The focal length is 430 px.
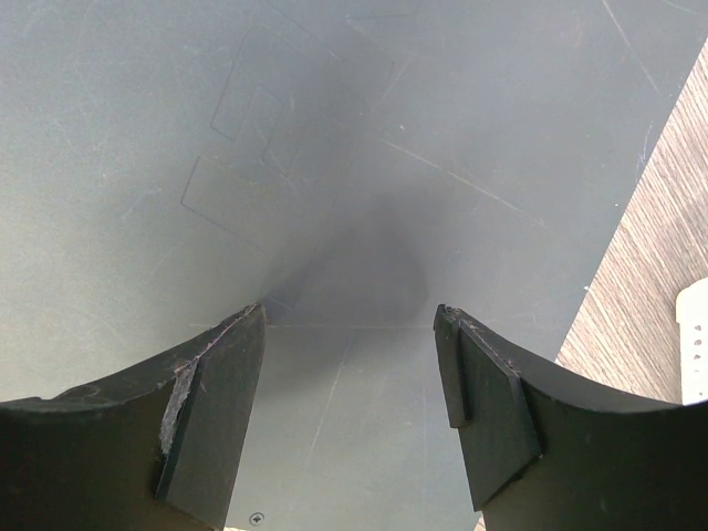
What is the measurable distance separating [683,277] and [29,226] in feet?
1.058

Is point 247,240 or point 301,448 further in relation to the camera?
point 301,448

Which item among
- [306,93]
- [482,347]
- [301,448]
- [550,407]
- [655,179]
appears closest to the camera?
[550,407]

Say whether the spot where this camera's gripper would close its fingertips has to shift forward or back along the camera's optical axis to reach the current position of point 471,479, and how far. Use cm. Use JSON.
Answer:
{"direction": "back", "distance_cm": 3.6}

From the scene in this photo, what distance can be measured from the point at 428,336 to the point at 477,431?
6.8 centimetres

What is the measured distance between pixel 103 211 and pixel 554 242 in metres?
0.169

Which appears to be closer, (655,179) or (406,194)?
(406,194)

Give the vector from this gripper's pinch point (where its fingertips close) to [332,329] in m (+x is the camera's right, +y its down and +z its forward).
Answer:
(-0.006, 0.006, 0.013)

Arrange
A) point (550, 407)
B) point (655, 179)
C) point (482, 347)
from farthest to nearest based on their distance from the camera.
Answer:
point (655, 179), point (482, 347), point (550, 407)

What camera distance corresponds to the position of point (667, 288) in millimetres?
256

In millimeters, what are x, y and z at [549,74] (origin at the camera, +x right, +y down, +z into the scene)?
(74, -73, 165)

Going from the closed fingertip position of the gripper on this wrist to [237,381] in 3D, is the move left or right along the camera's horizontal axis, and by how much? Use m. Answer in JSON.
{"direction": "left", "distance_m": 0.031}

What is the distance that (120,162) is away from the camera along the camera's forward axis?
0.432ft

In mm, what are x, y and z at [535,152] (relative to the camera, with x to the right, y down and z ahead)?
(71, -44, 170)

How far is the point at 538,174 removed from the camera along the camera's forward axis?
172 mm

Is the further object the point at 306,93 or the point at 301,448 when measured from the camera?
the point at 301,448

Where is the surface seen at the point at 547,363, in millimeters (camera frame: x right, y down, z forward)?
(42, 21, 94)

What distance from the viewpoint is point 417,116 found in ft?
0.505

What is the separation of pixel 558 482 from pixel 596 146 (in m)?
0.154

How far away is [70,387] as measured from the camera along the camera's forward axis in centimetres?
14.2

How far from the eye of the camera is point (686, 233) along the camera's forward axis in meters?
0.251

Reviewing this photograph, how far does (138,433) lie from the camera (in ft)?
0.225

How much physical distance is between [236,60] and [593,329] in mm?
230

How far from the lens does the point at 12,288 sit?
0.432 feet

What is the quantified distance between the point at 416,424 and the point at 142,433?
0.134 m

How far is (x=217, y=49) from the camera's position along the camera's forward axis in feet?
0.435

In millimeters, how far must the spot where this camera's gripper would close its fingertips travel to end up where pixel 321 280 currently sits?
18
